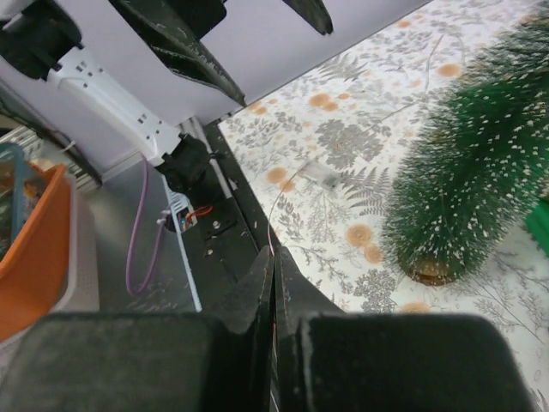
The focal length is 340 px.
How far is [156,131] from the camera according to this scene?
0.54 metres

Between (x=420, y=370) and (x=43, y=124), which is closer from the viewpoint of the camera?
(x=420, y=370)

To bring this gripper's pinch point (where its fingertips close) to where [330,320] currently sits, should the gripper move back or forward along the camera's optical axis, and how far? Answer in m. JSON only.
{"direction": "back", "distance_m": 0.116}

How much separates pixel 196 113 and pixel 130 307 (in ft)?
1.70

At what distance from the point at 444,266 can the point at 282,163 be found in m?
0.39

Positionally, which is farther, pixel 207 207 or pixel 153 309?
pixel 207 207

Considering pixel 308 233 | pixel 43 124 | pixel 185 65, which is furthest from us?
pixel 43 124

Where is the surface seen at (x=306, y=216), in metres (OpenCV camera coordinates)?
(0.049, 0.012, 0.579)

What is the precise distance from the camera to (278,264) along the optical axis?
0.12 metres

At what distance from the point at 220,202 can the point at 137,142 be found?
0.20 m

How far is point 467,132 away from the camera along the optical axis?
0.769ft

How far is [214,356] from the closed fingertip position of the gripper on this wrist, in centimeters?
11.5

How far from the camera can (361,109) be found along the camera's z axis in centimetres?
68.7

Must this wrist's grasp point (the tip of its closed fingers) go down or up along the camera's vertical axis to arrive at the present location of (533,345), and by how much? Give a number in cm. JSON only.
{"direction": "down", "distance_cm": 13.3}

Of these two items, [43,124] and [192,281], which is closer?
[192,281]

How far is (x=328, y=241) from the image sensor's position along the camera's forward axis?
53.8 cm

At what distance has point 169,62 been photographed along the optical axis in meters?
0.23

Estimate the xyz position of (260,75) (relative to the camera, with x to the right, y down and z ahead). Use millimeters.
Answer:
(-46, -349, 876)

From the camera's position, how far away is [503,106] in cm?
21.0

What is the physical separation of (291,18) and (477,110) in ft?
2.33

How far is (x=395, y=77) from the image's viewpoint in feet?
2.32

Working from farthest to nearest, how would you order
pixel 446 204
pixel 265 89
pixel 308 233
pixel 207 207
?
pixel 265 89 > pixel 207 207 > pixel 308 233 > pixel 446 204

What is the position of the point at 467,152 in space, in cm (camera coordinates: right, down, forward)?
(13.6, -4.1, 23.9)

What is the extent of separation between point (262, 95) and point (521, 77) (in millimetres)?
730

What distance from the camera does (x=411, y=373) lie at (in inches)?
1.16

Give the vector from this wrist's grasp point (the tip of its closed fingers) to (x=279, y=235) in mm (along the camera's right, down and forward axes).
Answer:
(4, 25, 428)

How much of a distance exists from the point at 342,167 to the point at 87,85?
0.43m
